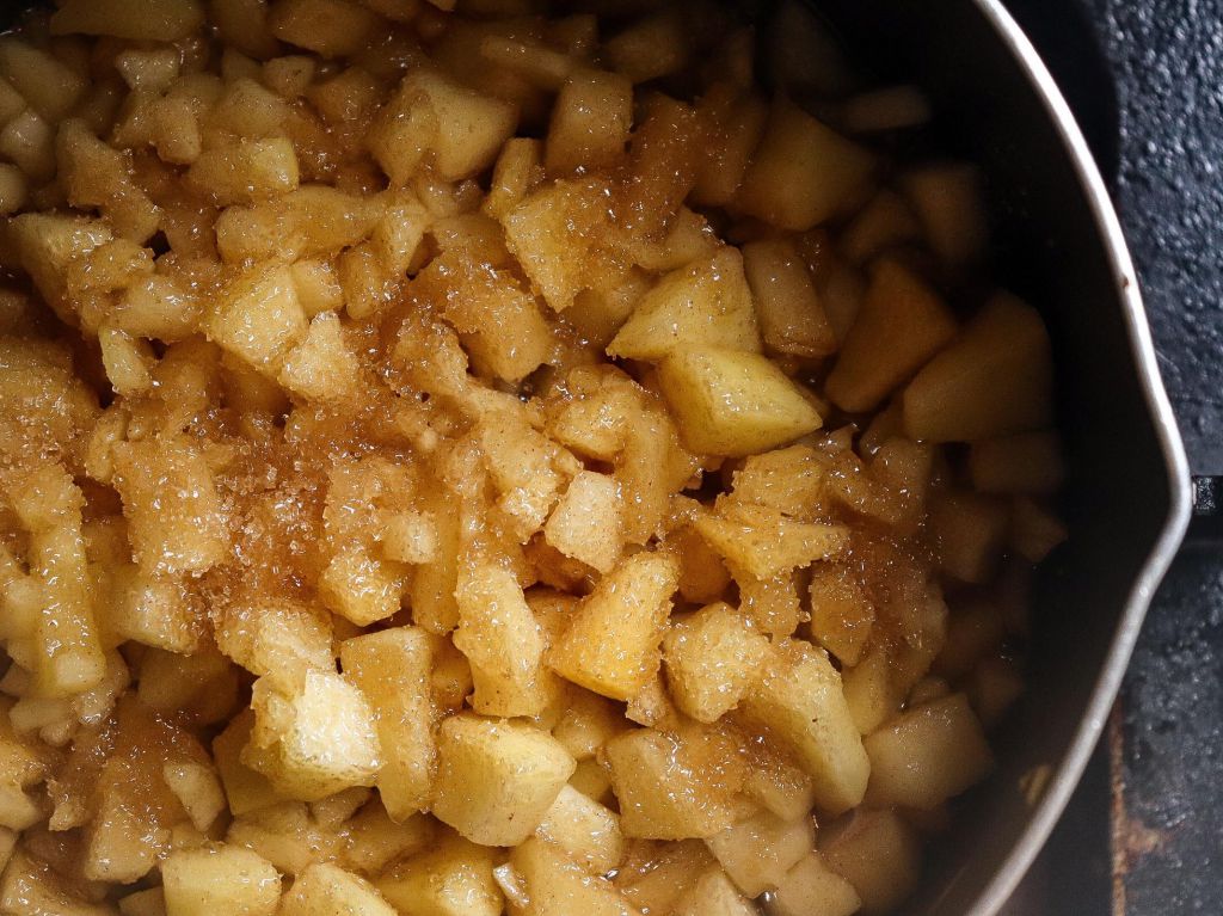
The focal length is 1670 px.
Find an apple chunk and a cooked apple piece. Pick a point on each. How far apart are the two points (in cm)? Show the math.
Apple chunk: pixel (733, 401), depth ≈ 24.9 cm
Cooked apple piece: pixel (399, 712), depth ≈ 24.5 cm
Offset in the image plane ≈ 6.7 cm
Depth offset = 24.9 − 24.5 = 0.4 cm
Distance = √(offset in the image plane² + depth offset²) = √(6.7² + 0.4²) = 6.7 cm
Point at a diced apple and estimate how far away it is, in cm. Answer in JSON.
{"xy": [812, 721], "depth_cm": 24.7}
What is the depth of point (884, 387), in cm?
25.8
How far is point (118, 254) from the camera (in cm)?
24.9
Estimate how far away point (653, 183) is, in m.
0.257
